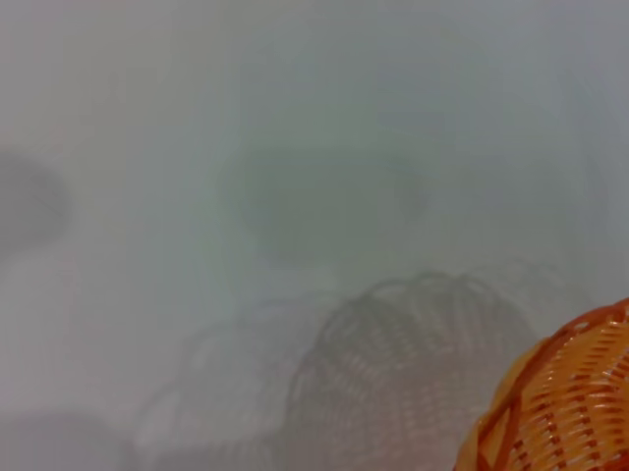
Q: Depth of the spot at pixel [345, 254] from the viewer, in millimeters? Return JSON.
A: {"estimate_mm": 267}
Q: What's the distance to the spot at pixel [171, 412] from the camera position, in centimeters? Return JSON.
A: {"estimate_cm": 20.3}
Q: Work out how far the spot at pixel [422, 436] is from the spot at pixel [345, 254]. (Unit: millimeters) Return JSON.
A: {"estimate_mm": 87}
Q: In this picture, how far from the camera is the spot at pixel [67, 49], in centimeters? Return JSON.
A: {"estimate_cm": 21.4}
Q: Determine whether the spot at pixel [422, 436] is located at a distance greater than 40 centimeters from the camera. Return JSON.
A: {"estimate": false}
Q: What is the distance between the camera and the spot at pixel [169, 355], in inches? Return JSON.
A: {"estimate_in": 8.2}
